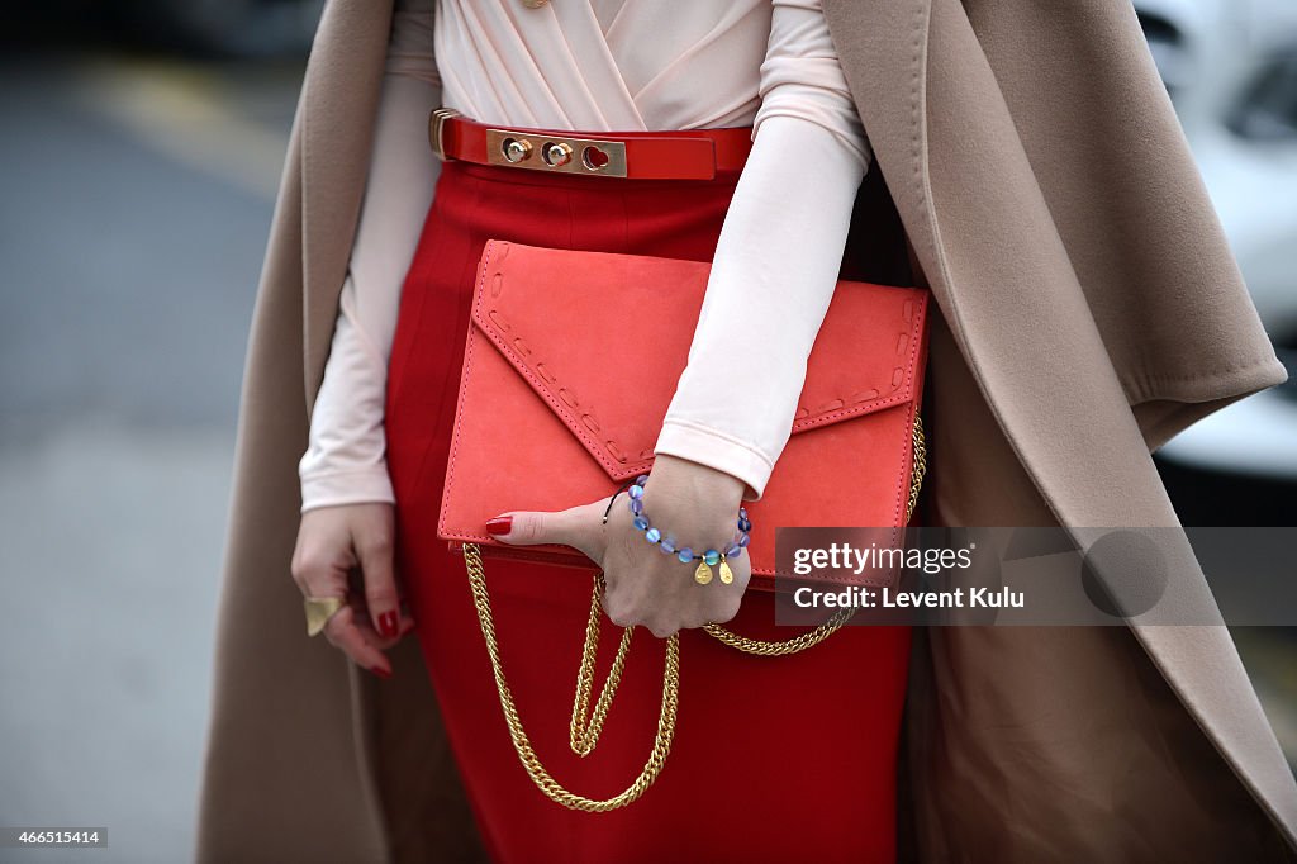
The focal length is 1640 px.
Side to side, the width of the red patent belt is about 25mm.
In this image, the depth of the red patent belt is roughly 1001mm.
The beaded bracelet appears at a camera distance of 907mm.
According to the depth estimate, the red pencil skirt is 1025mm from the camera.
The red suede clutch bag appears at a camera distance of 967mm.
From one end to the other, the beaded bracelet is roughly 79mm.
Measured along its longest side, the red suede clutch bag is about 270mm.
